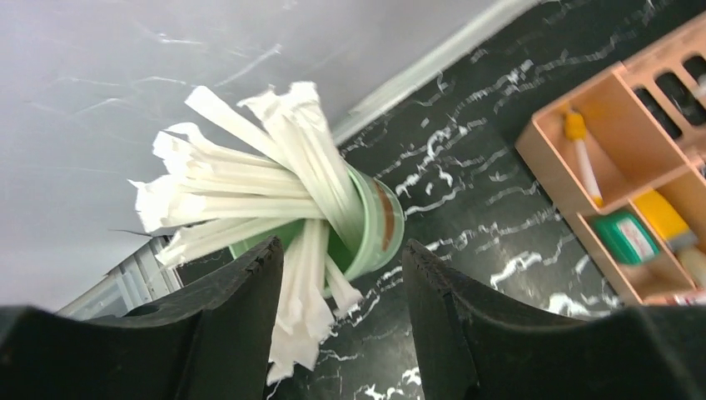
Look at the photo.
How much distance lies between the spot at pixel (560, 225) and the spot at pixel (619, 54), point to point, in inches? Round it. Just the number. 7
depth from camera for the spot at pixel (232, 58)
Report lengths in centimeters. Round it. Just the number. 26
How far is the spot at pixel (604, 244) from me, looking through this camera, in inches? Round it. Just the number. 11
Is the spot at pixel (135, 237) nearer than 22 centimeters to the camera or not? no
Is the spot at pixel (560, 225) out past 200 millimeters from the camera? yes
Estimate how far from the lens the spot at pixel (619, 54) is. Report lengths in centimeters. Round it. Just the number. 33
